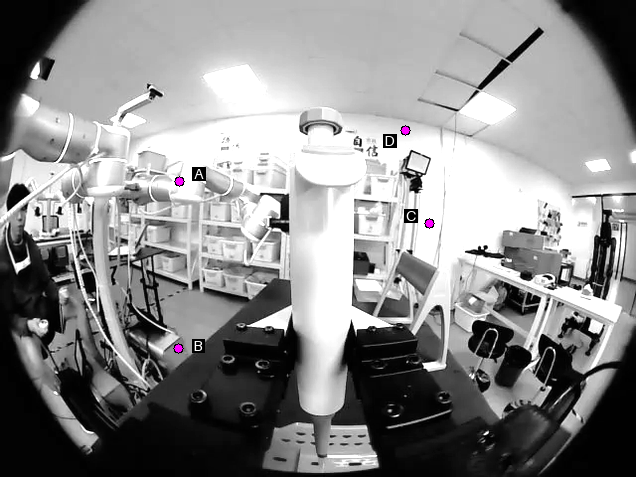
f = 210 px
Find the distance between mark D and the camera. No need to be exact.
8 ft
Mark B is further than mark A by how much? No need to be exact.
1 ft
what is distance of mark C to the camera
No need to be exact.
9 ft
